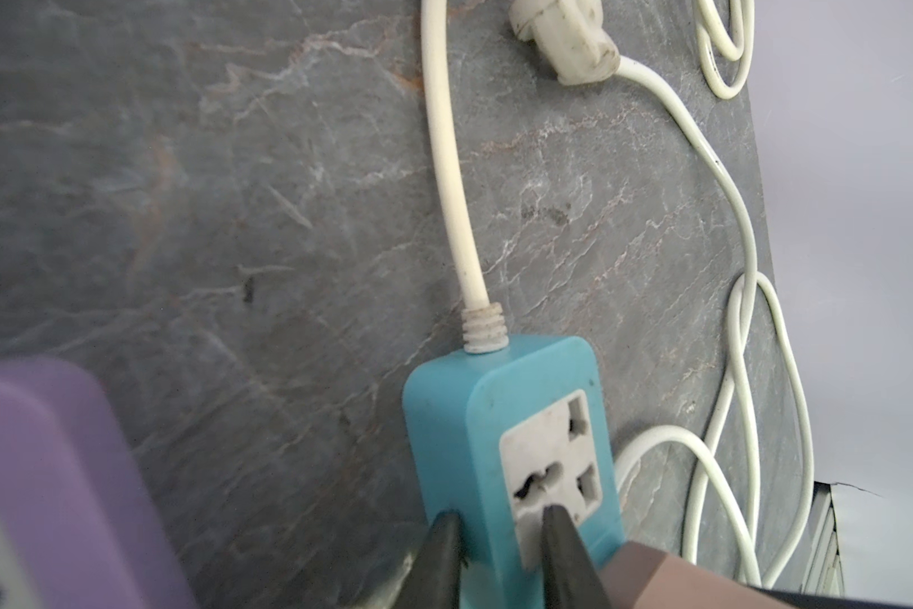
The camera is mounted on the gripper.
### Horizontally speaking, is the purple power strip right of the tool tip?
no

